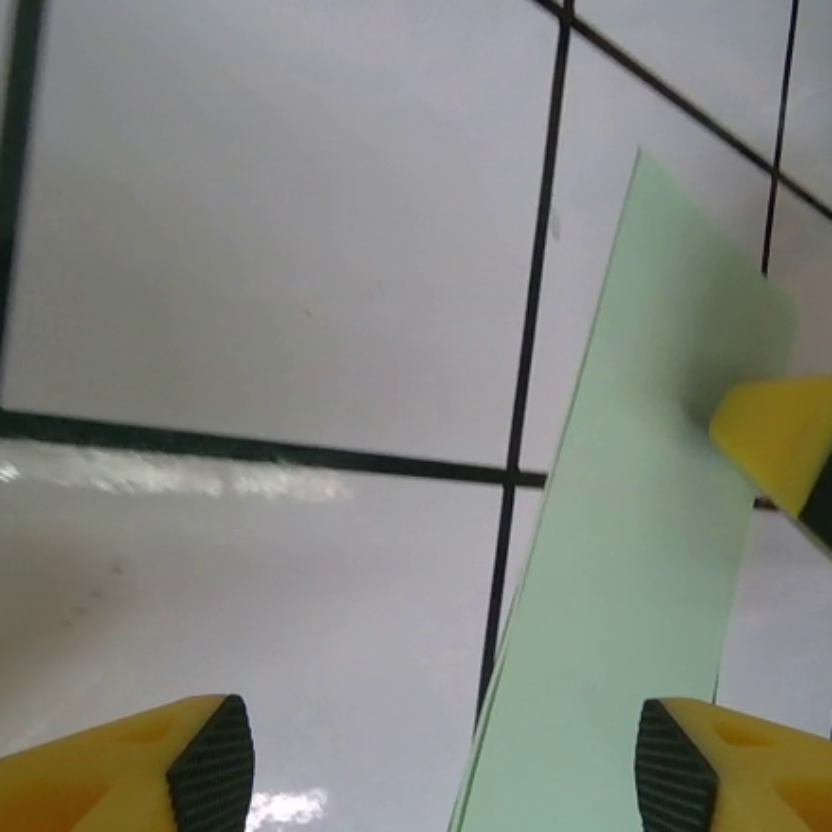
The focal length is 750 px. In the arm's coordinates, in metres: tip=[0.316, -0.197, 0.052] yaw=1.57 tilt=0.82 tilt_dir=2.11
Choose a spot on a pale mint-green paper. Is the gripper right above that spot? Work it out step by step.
Pale mint-green paper: at (619, 613)
Where the gripper would land: (271, 648)
Offset right in the image ≈ 0.098 m
Offset up in the image ≈ -0.013 m, after correcting for the viewing angle (in raw pixels, the point is above the landing spot)
Image right, in the arm's axes = (cos(yaw), sin(yaw)) = (cos(1.57), sin(1.57)) = (0.001, 1.000)
Image up, in the arm's axes = (-sin(yaw), cos(yaw)) = (-1.000, 0.001)
Move = offset right × image right + offset up × image up = 0.098 × (0.001, 1.000) + (-0.013) × (-1.000, 0.001) = (0.013, 0.098) m
Goal = tip + move = (0.316, -0.197) + (0.013, 0.098) = (0.329, -0.099) m
Length of the move = √(0.013² + 0.098²) = 0.099 m
Lined up (within 0.02 m)? 0.099 ≥ 0.02, so no
